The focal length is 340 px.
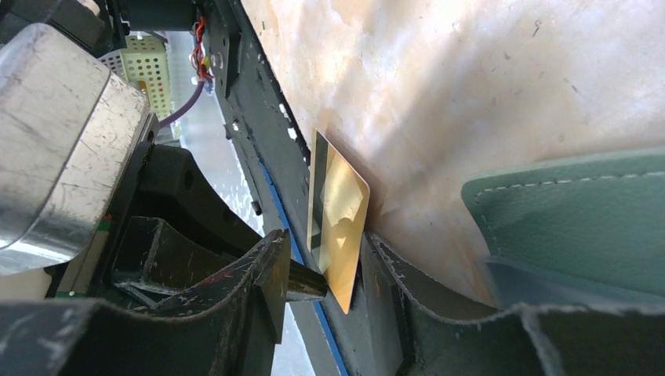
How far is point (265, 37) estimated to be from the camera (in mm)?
209

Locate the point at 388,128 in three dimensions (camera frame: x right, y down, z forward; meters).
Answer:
(0.020, -0.023, 0.123)

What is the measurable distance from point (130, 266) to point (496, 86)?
113 mm

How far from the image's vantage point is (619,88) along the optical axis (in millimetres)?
61

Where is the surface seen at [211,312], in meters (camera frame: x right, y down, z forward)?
(-0.022, 0.023, 0.062)

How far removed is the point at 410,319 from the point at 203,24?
31.7cm

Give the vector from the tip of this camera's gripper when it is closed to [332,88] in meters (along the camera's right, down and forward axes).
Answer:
(0.004, -0.066, 0.002)

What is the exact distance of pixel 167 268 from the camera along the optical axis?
0.11 metres

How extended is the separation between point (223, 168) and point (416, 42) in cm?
31.8

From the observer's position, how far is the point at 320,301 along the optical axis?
217 mm

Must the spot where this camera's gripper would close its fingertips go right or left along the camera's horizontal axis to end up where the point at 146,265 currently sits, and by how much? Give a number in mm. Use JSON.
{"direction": "left", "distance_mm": 53}

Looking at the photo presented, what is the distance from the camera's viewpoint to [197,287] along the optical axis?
84 millimetres

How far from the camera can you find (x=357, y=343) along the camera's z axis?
181mm

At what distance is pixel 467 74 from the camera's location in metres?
0.09

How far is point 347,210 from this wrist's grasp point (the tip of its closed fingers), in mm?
17

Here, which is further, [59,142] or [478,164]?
[478,164]

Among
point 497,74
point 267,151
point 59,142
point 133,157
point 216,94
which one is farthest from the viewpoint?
point 216,94

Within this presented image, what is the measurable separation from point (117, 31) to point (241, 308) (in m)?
0.30

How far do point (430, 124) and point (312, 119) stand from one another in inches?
3.29

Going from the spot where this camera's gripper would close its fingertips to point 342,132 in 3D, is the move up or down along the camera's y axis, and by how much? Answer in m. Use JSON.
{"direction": "up", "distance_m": 0.046}

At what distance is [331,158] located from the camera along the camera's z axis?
6.34 inches

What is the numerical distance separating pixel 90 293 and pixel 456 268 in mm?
110

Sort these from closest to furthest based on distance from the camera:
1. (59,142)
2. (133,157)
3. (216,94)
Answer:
(59,142) < (133,157) < (216,94)

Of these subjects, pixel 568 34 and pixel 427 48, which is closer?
pixel 568 34

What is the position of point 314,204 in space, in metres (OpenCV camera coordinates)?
(-0.010, 0.008, 0.188)

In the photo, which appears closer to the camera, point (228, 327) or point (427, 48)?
point (228, 327)

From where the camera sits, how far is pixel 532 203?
0.198 ft
